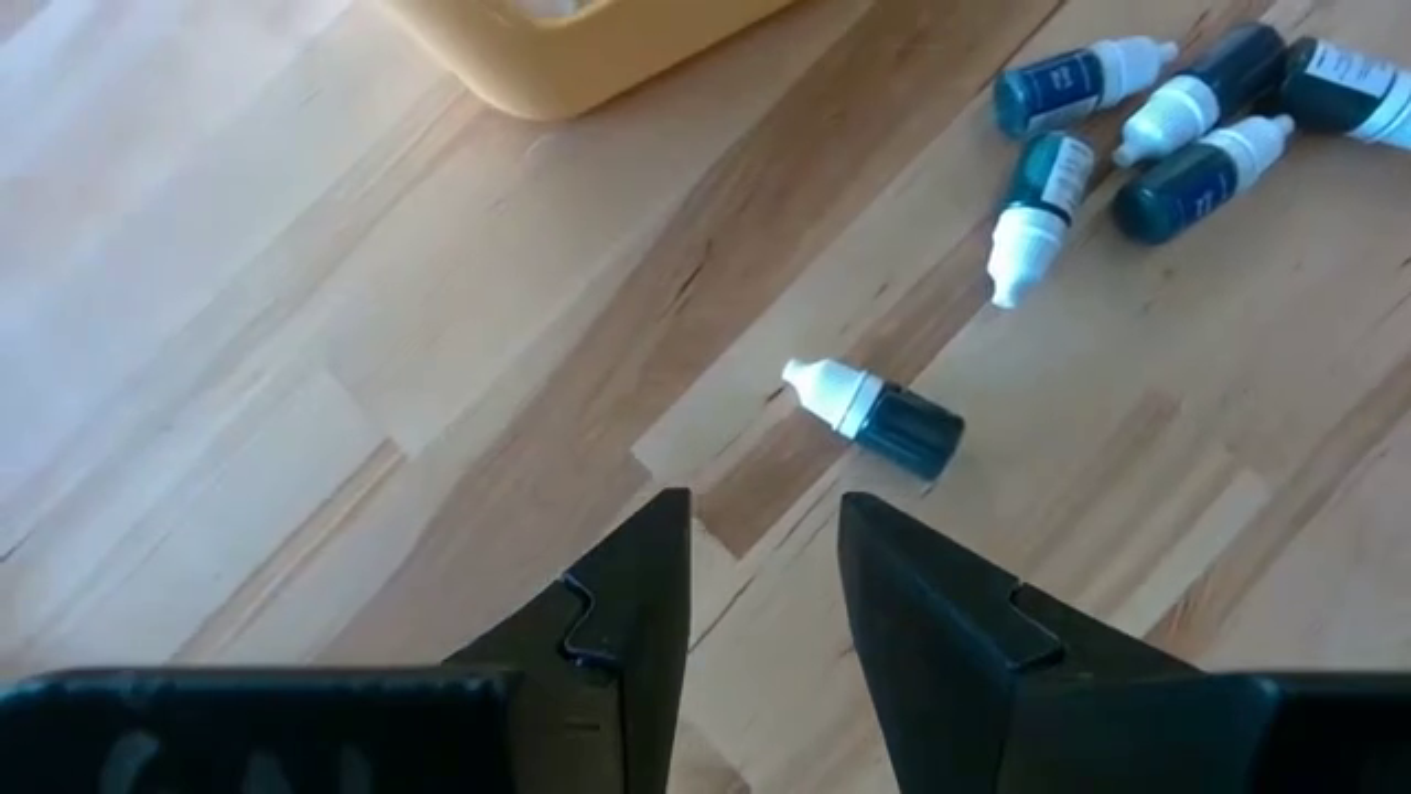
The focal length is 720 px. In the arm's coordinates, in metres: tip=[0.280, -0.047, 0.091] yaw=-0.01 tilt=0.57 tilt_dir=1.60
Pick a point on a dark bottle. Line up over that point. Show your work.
Dark bottle: pixel (1345, 95)
Spot straight below the gripper: (758, 544)
Gap right in the image: about 0.155 m
Gap up in the image: about 0.114 m
Image right, in the arm's axes = (cos(yaw), sin(yaw)) = (cos(-0.01), sin(-0.01)) = (1.000, -0.010)
Image up, in the arm's axes = (-sin(yaw), cos(yaw)) = (0.010, 1.000)
Move = gap right * image right + gap up * image up = 0.155 * (1.000, -0.010) + 0.114 * (0.010, 1.000) = (0.156, 0.112) m
Goal = tip + move = (0.280, -0.047) + (0.156, 0.112) = (0.436, 0.065) m
Length of the move = sqrt(0.156^2 + 0.112^2) = 0.192 m
Lined up to begin with (within 0.02 m)? 0.192 >= 0.02, so no
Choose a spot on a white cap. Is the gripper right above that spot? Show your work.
White cap: pixel (834, 387)
Spot straight below the gripper: (758, 544)
Gap right in the image: about 0.020 m
Gap up in the image: about 0.040 m
Image right, in the arm's axes = (cos(yaw), sin(yaw)) = (cos(-0.01), sin(-0.01)) = (1.000, -0.010)
Image up, in the arm's axes = (-sin(yaw), cos(yaw)) = (0.010, 1.000)
Move = gap right * image right + gap up * image up = 0.020 * (1.000, -0.010) + 0.040 * (0.010, 1.000) = (0.020, 0.040) m
Goal = tip + move = (0.280, -0.047) + (0.020, 0.040) = (0.300, -0.007) m
Length of the move = sqrt(0.020^2 + 0.040^2) = 0.045 m
Lined up (within 0.02 m)? 0.045 >= 0.02, so no
